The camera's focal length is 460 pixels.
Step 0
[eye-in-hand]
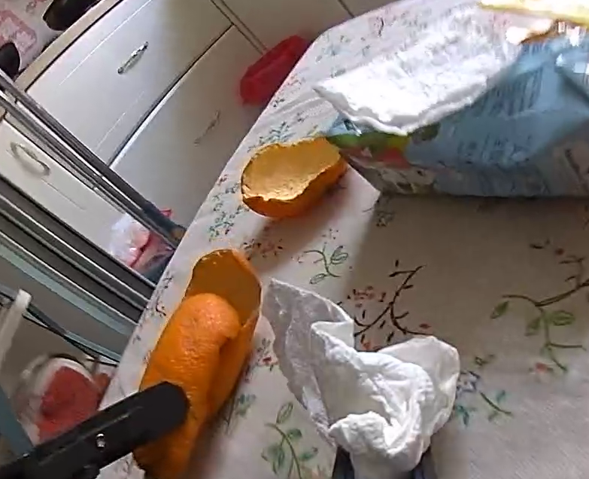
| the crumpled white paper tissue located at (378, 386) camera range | 4.0 inches |
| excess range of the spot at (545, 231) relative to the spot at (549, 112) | 0.9 inches |
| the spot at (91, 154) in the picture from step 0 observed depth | 29.3 inches |
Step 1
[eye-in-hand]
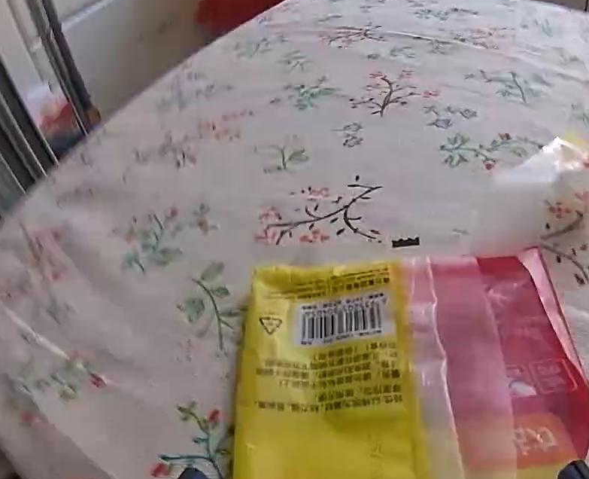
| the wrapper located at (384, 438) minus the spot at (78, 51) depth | -38.1 inches |
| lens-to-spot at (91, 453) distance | 5.3 inches |
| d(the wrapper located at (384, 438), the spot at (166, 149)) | 8.5 inches |
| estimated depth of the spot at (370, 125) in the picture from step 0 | 6.3 inches |
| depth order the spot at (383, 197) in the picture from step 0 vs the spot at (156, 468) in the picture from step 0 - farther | the spot at (383, 197) in the picture from step 0 |
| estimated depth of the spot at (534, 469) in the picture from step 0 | 3.8 inches |
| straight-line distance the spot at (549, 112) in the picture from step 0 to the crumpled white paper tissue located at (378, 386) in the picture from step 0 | 3.8 inches |
